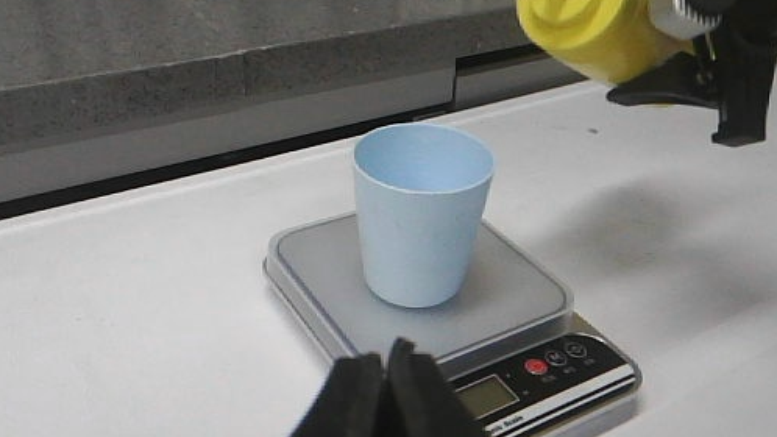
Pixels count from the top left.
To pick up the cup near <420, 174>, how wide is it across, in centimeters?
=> Approximately 6.4 cm.
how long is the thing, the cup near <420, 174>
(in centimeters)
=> About 10.2 cm.
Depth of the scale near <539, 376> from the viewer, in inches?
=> That's 16.1 in.
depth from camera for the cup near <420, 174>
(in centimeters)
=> I'd say 44.4 cm.
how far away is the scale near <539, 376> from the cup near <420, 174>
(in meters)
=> ~0.132 m
